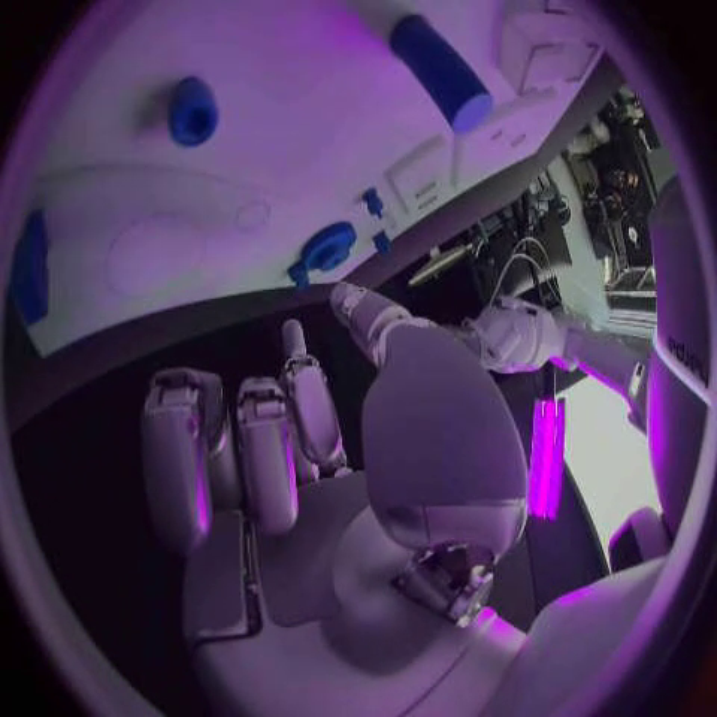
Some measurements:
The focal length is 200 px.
Operator: Report the depth value at the point at <190, 287>. (in meters) Digits only.
Robot: 0.121
Operator: Which one is less deep in the scene, the point at <223, 212> or the point at <410, 165>?
Robot: point at <223, 212>
Operator: How much distance separates the camera from the point at <229, 241> in meters? Digits only.
Robot: 0.111
Operator: How far away does the point at <401, 193> sit from the point where this was shot in meters? Digits only.
Robot: 0.161
